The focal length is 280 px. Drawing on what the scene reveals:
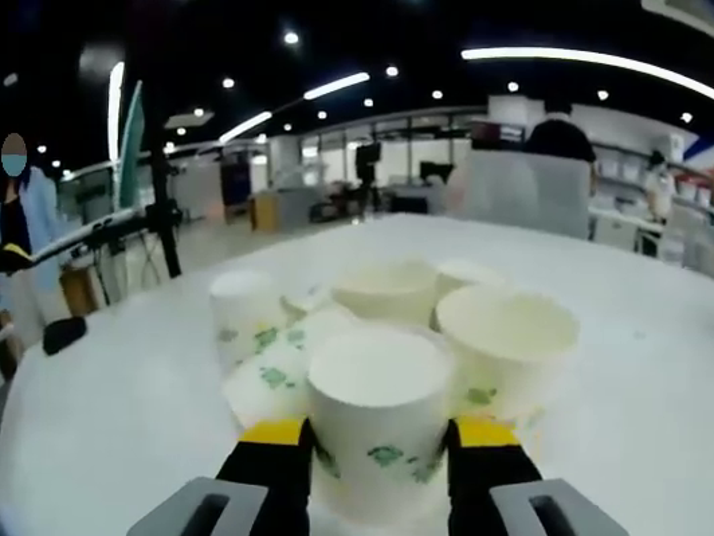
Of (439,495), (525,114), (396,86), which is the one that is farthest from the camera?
(396,86)

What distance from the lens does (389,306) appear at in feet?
0.53

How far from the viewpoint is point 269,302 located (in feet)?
0.59

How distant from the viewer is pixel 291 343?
0.15 meters

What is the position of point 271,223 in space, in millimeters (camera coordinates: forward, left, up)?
(5207, 1617, 857)

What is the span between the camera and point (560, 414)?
13.9 centimetres

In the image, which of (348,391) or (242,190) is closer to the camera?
(348,391)

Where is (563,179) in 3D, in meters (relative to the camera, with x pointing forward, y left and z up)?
(0.688, -0.632, 0.296)

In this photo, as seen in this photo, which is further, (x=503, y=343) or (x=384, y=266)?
(x=384, y=266)

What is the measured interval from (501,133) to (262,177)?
4637mm

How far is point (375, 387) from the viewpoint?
0.08 m

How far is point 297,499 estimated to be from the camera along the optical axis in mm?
61

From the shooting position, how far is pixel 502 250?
53.9 cm

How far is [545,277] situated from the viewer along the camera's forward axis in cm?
38.5

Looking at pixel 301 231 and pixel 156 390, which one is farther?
pixel 301 231

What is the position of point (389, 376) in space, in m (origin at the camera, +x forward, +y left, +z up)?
(0.084, -0.010, -0.034)

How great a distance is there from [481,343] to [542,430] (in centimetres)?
10.1

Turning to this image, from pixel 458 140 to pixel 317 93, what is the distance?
277.5 cm

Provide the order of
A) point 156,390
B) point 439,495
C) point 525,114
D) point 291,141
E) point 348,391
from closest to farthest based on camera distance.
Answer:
point 348,391
point 439,495
point 156,390
point 525,114
point 291,141

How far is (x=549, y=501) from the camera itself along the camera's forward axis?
0.04 m

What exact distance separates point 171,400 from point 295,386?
0.14 m

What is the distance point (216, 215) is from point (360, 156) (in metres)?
3.29
